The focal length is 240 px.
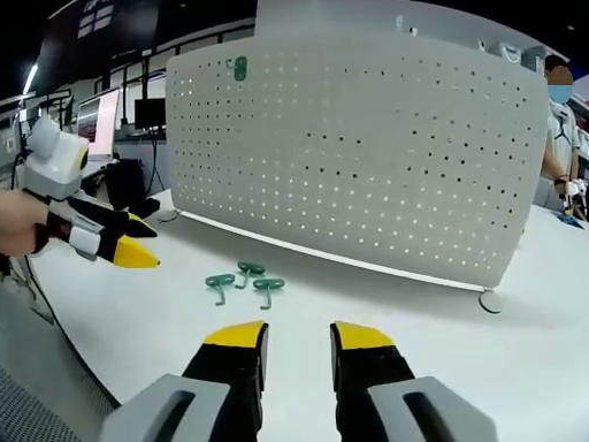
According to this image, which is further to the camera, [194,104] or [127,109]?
[127,109]

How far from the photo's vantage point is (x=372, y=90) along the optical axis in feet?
0.94

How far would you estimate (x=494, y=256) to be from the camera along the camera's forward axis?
0.29 meters

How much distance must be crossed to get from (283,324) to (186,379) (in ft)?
0.80

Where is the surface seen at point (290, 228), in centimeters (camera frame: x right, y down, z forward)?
(-0.7, 1.3, 43.3)

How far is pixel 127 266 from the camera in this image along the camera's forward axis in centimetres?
19.6

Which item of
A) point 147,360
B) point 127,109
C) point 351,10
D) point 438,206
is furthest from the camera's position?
point 127,109

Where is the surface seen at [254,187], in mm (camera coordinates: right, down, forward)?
(-71, -61, 430)

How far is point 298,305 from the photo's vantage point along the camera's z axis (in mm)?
320

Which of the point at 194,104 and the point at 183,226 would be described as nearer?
the point at 194,104

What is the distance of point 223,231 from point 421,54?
473mm

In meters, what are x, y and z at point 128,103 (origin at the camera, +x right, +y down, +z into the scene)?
(-3.630, -2.506, 3.909)

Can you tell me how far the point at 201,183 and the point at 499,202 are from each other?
548mm

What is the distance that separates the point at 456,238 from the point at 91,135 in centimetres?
105.7

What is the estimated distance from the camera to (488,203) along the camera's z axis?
27.4cm

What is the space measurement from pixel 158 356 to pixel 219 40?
4.41 meters

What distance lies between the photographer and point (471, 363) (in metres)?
0.21

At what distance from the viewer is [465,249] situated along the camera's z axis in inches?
12.40

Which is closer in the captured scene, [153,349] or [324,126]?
[153,349]

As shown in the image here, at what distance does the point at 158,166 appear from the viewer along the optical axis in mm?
2213

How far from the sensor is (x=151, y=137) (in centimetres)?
222.0

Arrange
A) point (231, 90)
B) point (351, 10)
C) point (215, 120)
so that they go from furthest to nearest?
point (351, 10) > point (215, 120) > point (231, 90)

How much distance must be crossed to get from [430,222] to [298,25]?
3.05 metres
